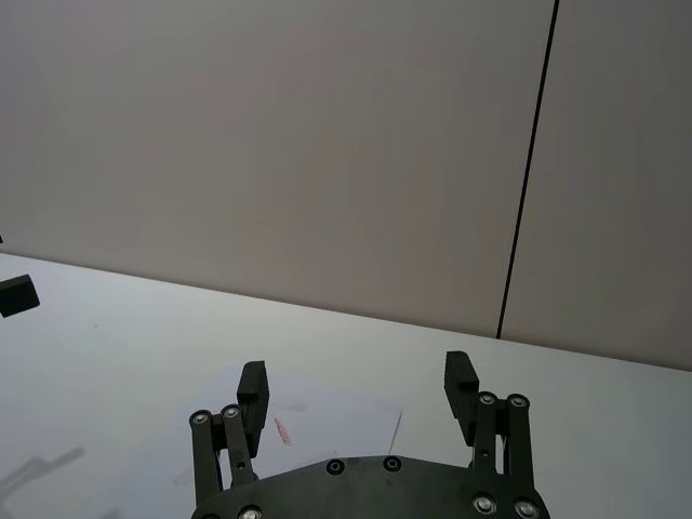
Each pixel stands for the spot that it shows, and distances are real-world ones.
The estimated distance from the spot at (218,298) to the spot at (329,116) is 0.30 m.
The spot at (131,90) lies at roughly 0.56 m from the camera.
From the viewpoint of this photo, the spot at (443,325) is 0.56 m away.
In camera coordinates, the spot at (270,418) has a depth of 0.41 m.
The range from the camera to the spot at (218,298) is 0.62 m.
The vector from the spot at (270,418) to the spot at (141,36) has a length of 0.48 m.
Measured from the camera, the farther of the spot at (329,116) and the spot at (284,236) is the spot at (284,236).
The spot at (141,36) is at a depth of 0.52 m.
